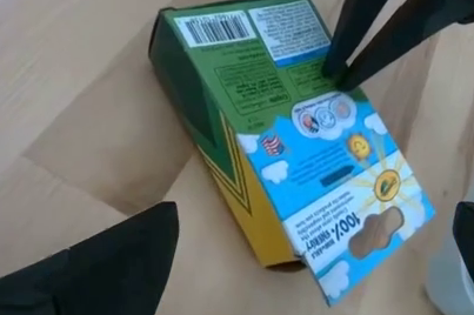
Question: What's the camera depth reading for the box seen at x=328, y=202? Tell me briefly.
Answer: Approximately 5 inches.

